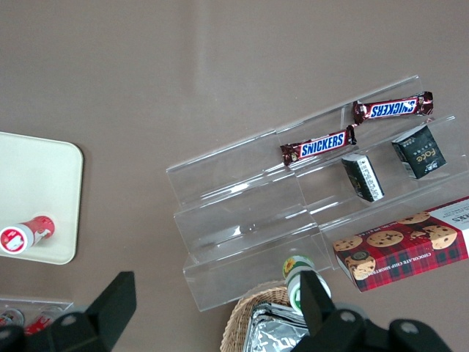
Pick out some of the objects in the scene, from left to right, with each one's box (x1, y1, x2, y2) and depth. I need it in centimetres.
1. clear plastic bin: [166, 130, 282, 210]; 57.6 cm
2. clear plastic organizer: [167, 76, 469, 311]; 57.0 cm
3. clear plastic bin: [184, 224, 331, 311]; 49.4 cm
4. wicker basket: [220, 286, 290, 352]; 56.8 cm
5. silver foil package: [243, 303, 309, 352]; 52.9 cm
6. clear plastic bin: [277, 76, 428, 172]; 55.2 cm
7. Snickers candy bar: [281, 125, 356, 166]; 51.1 cm
8. white bottle green cap: [287, 271, 331, 314]; 34.4 cm
9. clear plastic bin: [295, 116, 469, 228]; 58.2 cm
10. small black box: [341, 153, 384, 202]; 46.5 cm
11. Snickers candy bar: [352, 92, 433, 125]; 50.8 cm
12. small black box: [391, 125, 446, 179]; 46.6 cm

